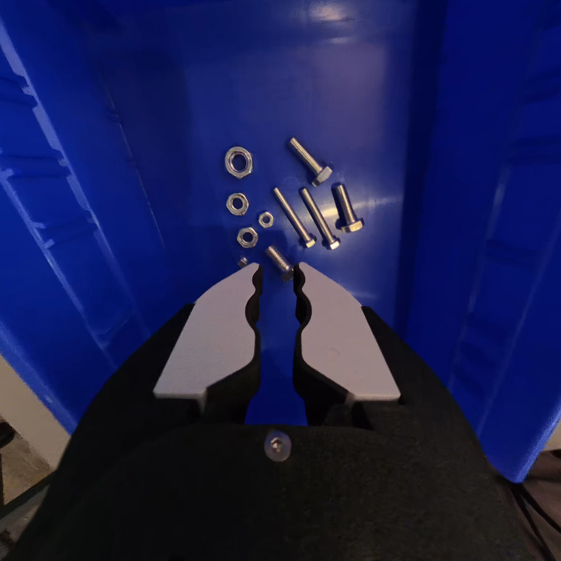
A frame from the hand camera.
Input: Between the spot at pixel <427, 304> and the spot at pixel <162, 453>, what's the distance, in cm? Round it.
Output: 19 centimeters
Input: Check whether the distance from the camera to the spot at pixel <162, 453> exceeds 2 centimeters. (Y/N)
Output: Y
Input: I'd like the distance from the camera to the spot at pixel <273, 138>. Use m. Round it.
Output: 0.14 meters
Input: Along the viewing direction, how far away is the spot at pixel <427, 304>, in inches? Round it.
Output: 7 inches
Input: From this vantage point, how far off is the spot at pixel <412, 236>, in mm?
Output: 175 millimeters
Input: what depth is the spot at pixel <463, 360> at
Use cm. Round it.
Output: 16 centimeters
